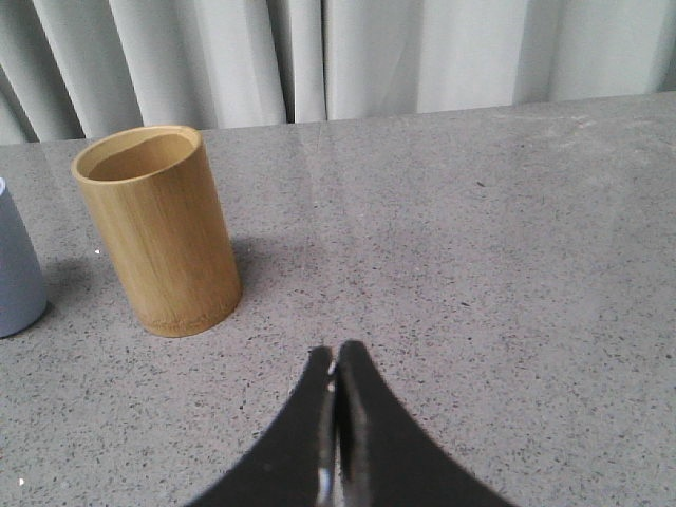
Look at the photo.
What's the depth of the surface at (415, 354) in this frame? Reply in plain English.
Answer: The scene depth at the surface at (415, 354) is 34 cm.
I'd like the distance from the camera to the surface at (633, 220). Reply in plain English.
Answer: Relative to the camera, the surface at (633, 220) sits at a depth of 44 cm.
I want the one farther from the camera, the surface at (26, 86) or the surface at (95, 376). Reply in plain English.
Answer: Ranking the surface at (26, 86) and the surface at (95, 376) by depth, the farther comes out as the surface at (26, 86).
